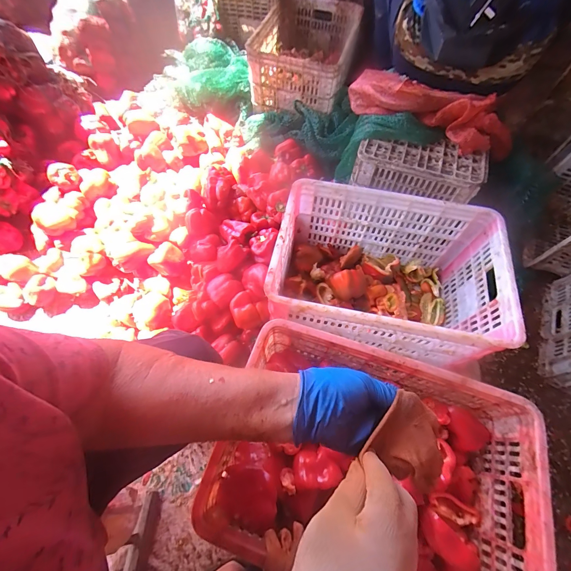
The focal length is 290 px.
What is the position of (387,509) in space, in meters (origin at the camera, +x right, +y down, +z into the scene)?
(0.080, 0.175, 0.229)

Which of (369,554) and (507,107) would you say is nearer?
(369,554)

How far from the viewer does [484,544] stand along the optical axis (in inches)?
20.71

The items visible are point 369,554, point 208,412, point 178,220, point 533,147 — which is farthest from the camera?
point 533,147

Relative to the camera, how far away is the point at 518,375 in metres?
0.820

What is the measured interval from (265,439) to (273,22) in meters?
1.583

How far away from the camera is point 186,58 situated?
1237mm

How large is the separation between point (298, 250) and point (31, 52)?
114.5cm

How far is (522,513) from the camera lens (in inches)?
18.49

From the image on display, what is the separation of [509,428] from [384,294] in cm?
40.1

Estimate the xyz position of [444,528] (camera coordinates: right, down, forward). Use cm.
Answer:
(27.3, 41.8, 50.5)

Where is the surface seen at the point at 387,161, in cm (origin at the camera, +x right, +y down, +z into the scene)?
(27.7, -33.8, 79.8)

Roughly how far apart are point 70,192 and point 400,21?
115.9 centimetres

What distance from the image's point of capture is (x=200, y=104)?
1.207 meters

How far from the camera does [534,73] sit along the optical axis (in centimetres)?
140.2

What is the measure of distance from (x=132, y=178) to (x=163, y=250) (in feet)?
1.181

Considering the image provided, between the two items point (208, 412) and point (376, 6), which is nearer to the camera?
point (208, 412)

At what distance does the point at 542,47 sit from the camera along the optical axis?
80.6 cm

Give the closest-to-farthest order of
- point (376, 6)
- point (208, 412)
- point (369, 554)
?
point (369, 554), point (208, 412), point (376, 6)

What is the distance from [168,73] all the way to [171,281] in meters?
1.056

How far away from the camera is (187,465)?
701 millimetres

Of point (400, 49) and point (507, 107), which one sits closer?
point (400, 49)

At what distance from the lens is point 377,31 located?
1.162 m
